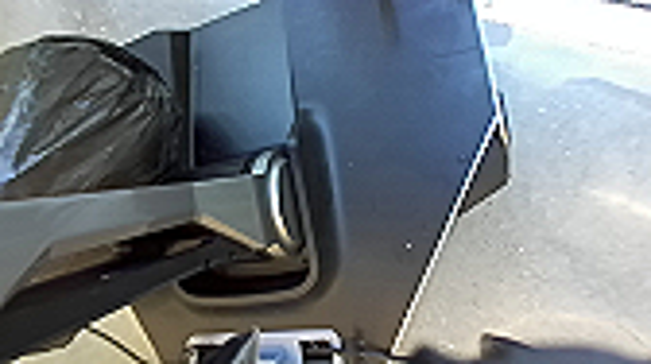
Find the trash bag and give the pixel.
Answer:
(83,121)

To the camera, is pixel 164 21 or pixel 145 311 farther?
pixel 164 21

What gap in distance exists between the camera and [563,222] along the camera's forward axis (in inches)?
23.17

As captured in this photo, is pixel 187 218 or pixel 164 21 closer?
pixel 187 218

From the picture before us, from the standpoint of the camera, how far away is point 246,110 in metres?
0.492

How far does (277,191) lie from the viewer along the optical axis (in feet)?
1.204

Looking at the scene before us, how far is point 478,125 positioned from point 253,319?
1.159ft

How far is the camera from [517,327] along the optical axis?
24.16 inches

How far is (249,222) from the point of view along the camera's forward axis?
336mm

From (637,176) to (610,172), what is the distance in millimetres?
38

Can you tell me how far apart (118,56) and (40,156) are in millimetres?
127

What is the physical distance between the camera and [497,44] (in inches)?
24.25

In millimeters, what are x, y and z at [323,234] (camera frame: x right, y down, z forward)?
(-1, 62, 417)

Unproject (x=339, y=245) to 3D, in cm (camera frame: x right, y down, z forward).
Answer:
(1.7, 7.5, 41.4)

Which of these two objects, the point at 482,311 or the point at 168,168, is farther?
the point at 482,311

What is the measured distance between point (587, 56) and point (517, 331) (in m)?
0.484

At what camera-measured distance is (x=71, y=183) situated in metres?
0.314

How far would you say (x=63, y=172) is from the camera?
305 millimetres
